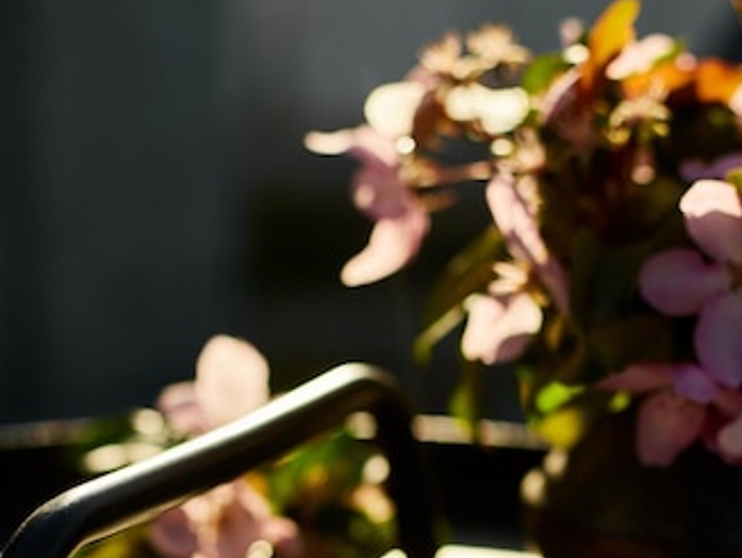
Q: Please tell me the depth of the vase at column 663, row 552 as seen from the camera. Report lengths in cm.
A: 115.0
